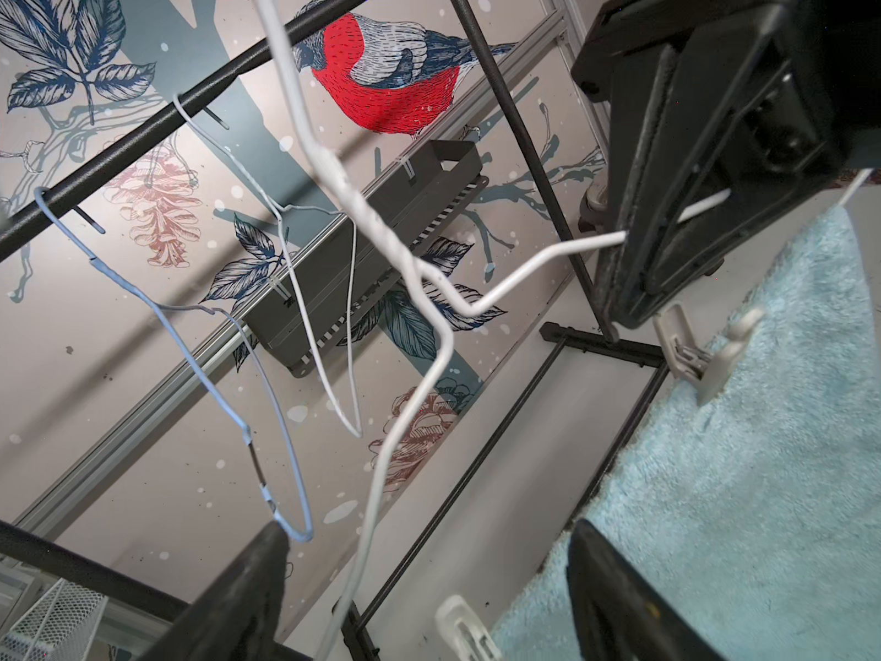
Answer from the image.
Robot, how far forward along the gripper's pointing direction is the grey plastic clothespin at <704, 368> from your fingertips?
Roughly 70 mm

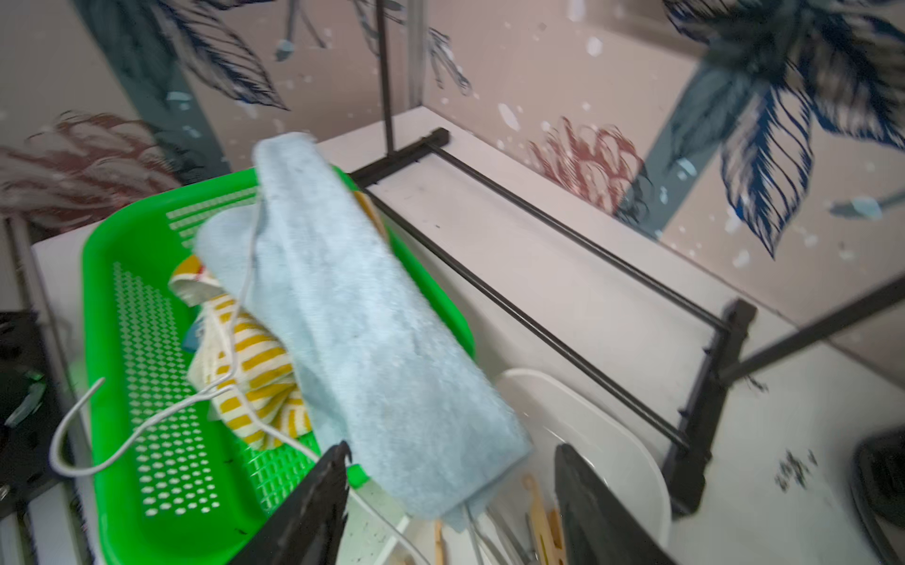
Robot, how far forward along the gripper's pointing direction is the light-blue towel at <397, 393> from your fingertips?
Roughly 102 mm

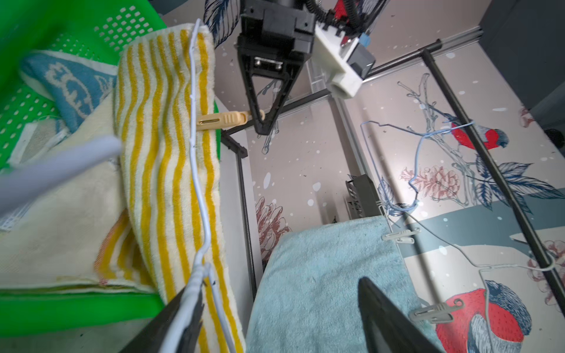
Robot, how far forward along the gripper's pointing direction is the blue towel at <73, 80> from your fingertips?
Roughly 182 mm

